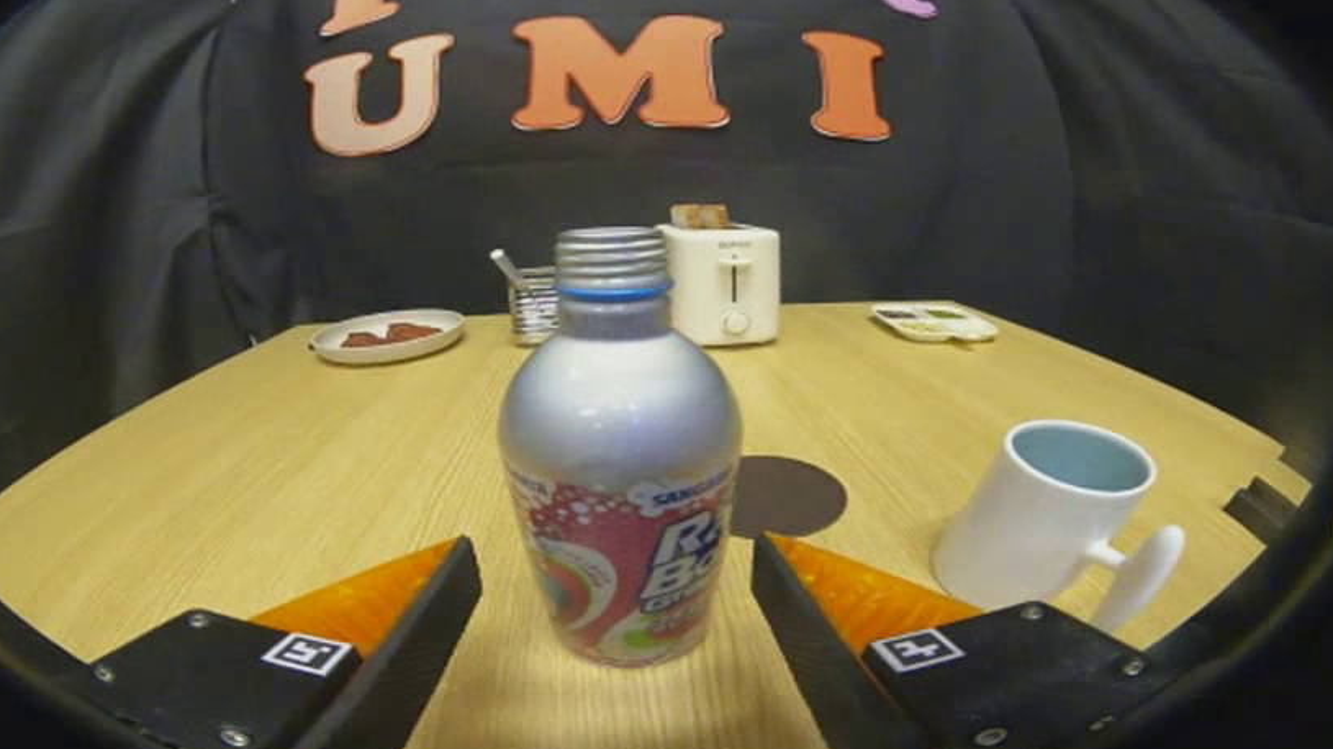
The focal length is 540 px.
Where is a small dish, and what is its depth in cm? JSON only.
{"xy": [336, 354], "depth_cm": 58.1}
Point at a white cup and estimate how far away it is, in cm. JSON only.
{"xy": [1035, 526], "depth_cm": 15.6}
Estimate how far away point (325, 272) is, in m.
0.930
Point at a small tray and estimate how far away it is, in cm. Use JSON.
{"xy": [919, 318], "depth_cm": 64.2}
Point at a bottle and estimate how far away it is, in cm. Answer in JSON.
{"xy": [621, 417], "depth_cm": 12.8}
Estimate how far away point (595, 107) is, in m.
0.788
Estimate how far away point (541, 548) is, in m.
0.154
